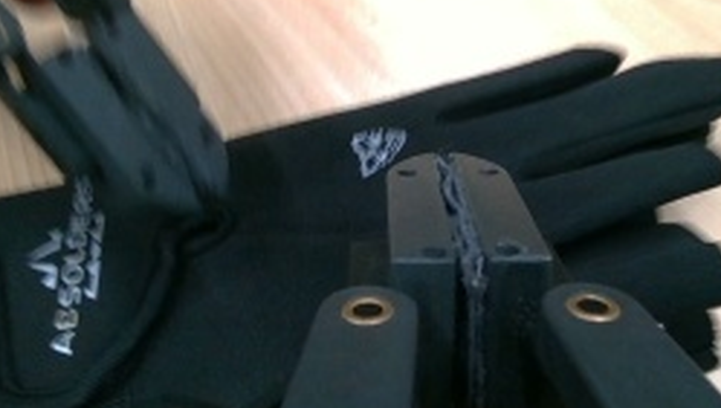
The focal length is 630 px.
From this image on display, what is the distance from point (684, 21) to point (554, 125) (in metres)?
0.079

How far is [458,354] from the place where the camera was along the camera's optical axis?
0.078 meters

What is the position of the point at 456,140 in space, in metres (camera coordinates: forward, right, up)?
(0.186, 0.029, 0.019)

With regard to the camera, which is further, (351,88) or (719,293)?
(351,88)

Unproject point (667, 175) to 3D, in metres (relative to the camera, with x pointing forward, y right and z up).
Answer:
(0.171, 0.086, 0.008)

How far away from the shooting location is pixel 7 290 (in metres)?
0.162

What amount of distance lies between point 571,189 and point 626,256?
0.024m

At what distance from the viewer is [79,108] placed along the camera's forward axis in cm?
12.4

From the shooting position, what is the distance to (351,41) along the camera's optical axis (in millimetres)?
218

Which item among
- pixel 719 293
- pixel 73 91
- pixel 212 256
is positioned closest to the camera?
pixel 73 91

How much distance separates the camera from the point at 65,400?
13.5 cm

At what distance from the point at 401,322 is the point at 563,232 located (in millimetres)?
110

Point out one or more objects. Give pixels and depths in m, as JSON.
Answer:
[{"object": "top glove", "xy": [296, 235], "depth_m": 0.171}, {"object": "lettered cuff strap", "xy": [68, 273], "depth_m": 0.166}]

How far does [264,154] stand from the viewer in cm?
18.4

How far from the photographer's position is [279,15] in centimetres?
22.6

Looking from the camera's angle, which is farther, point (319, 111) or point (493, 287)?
point (319, 111)

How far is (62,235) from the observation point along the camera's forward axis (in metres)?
0.172
